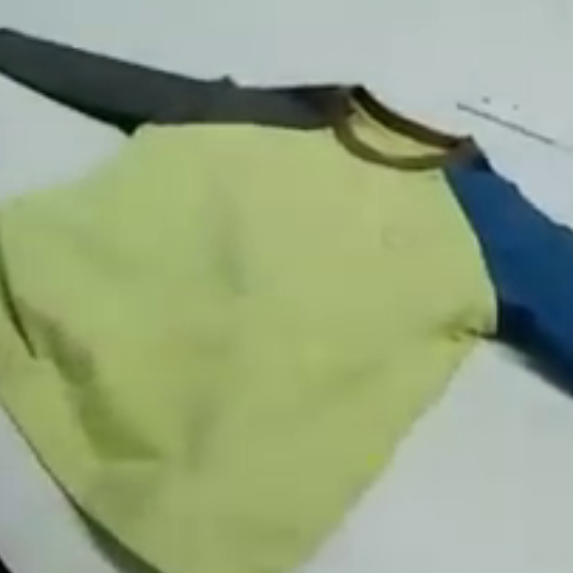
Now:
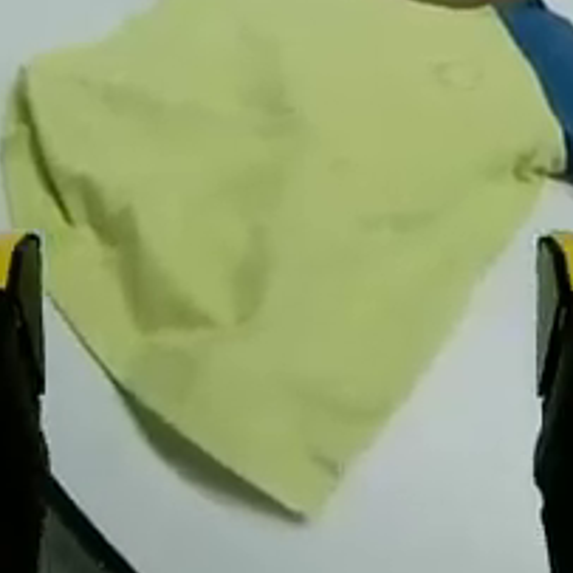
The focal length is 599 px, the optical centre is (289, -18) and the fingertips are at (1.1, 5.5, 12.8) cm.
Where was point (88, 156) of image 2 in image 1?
[53, 297]
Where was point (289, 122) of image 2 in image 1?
[243, 276]
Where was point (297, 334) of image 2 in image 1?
[242, 469]
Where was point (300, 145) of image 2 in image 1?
[253, 298]
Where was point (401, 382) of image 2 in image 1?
[332, 515]
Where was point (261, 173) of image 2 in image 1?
[215, 322]
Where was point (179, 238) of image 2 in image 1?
[136, 377]
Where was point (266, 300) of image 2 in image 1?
[215, 438]
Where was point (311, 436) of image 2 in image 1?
[250, 556]
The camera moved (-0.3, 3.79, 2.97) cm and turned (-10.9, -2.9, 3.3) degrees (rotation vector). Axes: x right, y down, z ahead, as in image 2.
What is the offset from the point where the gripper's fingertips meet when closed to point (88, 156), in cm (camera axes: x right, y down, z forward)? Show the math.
Same point in image 1: (53, 297)
Lens distortion: too large to triangulate
Depth by eye ≈ 31.5 cm
Right of the camera ≈ -11.4 cm
Down from the camera ≈ 9.9 cm
From the fingertips = (right, down, depth) − fingertips = (-11.4, 9.9, 31.5) − (1.1, 5.5, 12.8) = (-12.5, 4.4, 18.7) cm
If I closed now, would that point be between the fingertips? no
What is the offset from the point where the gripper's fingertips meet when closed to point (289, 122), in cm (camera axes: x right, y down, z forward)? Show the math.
Same point in image 1: (243, 276)
Lens distortion: too large to triangulate
Depth by eye ≈ 35.1 cm
Right of the camera ≈ 0.0 cm
Down from the camera ≈ 8.4 cm
From the fingertips = (right, down, depth) − fingertips = (0.0, 8.4, 35.1) − (1.1, 5.5, 12.8) = (-1.1, 2.9, 22.3) cm
If I closed now, would that point be between the fingertips? no
